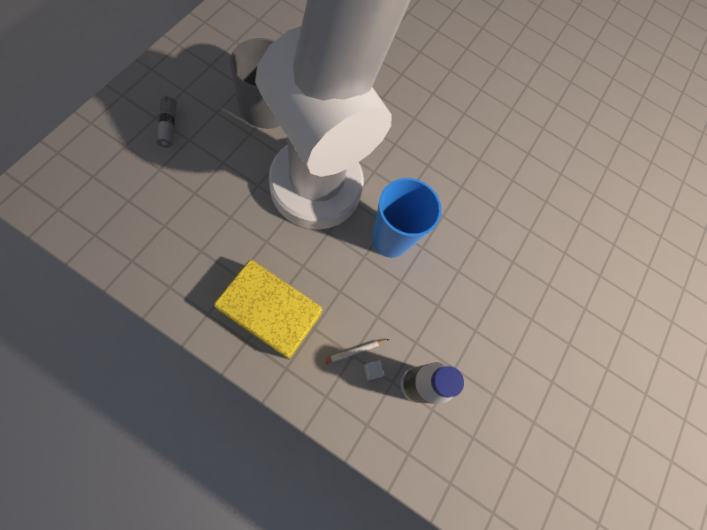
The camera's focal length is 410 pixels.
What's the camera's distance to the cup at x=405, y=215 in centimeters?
55.3

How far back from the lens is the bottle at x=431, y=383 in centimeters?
42.0

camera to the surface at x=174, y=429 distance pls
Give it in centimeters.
115.5

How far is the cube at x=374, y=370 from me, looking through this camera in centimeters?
50.2

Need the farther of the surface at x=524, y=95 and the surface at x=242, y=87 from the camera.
surface at x=524, y=95

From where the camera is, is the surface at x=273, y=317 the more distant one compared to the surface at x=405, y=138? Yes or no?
No.

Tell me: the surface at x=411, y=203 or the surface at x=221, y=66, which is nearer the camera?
surface at x=411, y=203

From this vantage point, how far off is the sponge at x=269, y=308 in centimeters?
48.8

